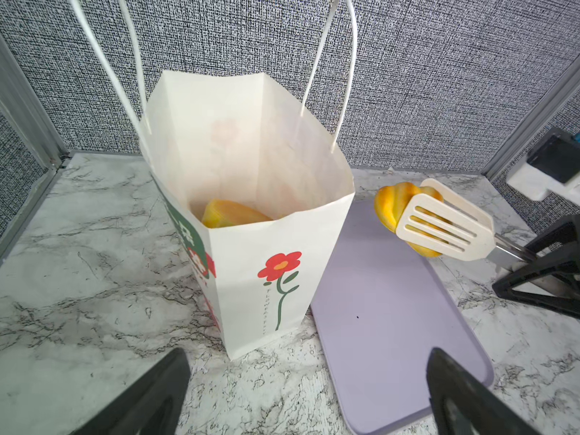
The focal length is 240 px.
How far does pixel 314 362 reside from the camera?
34.3 centimetres

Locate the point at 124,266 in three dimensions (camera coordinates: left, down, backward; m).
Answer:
(0.257, 0.072, -0.392)

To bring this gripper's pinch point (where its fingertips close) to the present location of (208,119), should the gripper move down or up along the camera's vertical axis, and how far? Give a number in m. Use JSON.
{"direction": "up", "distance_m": 0.160}

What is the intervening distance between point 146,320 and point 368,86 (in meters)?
0.604

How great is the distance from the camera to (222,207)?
212 mm

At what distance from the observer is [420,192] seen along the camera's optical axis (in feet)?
0.807

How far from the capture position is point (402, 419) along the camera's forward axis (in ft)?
1.027

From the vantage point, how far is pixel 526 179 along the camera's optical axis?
0.189 metres

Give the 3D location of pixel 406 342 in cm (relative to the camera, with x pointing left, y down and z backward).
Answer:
(-18.7, 18.7, -37.6)

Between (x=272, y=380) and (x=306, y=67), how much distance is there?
53.8cm

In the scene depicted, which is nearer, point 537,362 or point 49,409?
point 49,409

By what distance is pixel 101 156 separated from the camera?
53.3 cm

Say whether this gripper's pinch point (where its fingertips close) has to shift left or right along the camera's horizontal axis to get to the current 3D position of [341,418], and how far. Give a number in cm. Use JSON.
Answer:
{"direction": "right", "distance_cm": 6.2}

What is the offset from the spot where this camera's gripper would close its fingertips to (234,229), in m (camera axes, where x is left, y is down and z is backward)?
(0.037, -0.045, -0.051)

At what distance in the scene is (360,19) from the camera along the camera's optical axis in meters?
0.464

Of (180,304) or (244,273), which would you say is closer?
(244,273)

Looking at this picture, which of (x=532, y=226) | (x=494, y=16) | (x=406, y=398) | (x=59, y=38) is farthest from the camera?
(x=532, y=226)

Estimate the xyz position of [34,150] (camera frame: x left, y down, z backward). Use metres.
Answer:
(0.505, -0.124, -0.513)

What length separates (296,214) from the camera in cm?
16.0

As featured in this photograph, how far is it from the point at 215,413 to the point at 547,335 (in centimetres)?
58.5

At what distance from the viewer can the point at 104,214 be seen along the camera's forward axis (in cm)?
44.6

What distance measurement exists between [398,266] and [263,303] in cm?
32.6

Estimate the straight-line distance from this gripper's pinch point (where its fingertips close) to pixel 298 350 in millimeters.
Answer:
287

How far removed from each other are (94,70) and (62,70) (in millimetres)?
50

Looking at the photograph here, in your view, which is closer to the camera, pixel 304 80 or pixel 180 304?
pixel 180 304

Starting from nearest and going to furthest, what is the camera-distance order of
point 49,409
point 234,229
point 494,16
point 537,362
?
point 234,229
point 49,409
point 537,362
point 494,16

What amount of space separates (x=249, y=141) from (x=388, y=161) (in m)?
0.507
